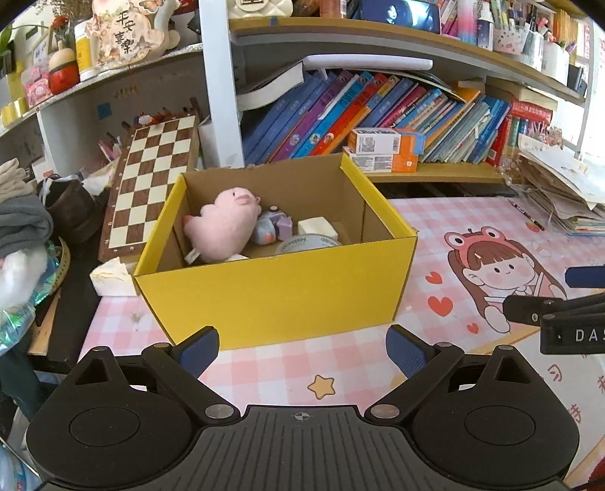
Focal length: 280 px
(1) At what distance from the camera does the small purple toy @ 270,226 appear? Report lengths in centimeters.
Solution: 38.9 centimeters.
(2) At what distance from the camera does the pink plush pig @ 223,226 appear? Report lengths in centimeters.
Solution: 33.7 centimeters.
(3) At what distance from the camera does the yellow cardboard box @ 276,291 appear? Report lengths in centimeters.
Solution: 23.4 centimeters.
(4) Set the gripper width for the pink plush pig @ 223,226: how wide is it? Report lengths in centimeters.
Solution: 7.3 centimeters.
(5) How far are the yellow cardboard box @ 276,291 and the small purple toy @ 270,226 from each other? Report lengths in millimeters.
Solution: 172 millimeters.
